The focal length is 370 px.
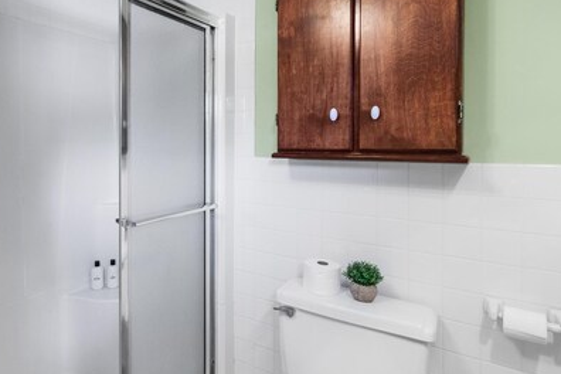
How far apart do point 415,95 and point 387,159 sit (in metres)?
0.23

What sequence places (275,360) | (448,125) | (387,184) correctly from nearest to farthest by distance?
1. (448,125)
2. (387,184)
3. (275,360)

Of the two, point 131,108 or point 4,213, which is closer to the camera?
point 131,108

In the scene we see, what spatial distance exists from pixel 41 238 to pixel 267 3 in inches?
62.8

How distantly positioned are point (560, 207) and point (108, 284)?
2.01 m

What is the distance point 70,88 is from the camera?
1698mm

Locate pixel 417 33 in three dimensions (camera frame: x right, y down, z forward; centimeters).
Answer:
(43, -50, 122)

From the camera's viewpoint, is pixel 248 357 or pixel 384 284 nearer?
pixel 384 284

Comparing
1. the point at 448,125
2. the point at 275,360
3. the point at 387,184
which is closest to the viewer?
the point at 448,125

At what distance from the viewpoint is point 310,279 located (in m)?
1.46

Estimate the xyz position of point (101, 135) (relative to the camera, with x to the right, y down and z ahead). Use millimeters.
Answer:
(-941, -272, 1785)

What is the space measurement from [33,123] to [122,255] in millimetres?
879

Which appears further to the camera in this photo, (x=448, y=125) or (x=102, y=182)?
(x=102, y=182)

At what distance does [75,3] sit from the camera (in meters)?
1.53

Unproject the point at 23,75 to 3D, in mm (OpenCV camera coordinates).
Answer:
(-1217, -524, 1532)

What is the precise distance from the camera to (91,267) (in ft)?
6.47

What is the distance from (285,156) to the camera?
1486mm

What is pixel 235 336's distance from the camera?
73.1 inches

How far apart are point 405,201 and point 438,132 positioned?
0.32m

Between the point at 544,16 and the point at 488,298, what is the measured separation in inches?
35.8

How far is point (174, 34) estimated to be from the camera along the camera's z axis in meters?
1.49

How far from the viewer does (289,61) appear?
1.43 m

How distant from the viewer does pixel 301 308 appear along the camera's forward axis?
1426 mm
